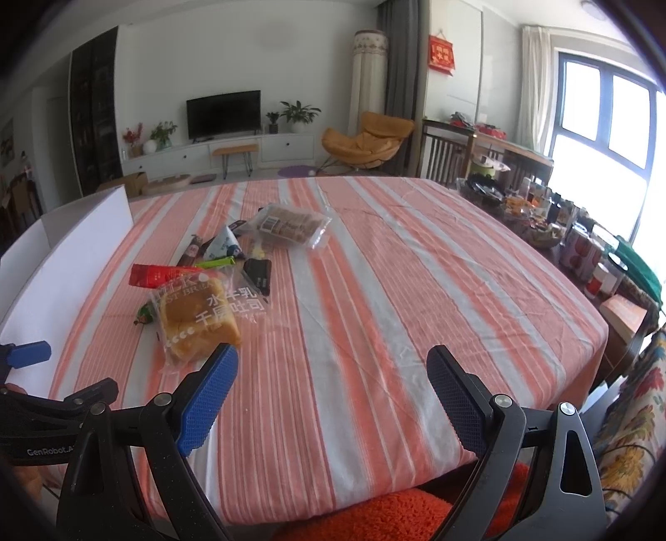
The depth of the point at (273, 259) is 36 centimetres.
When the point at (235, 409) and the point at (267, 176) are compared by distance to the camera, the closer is the point at (235, 409).
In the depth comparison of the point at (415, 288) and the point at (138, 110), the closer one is the point at (415, 288).
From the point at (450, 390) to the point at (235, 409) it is 17 centimetres.
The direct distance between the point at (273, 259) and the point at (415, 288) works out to 20 centimetres.
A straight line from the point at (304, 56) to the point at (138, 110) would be 203 centimetres long.
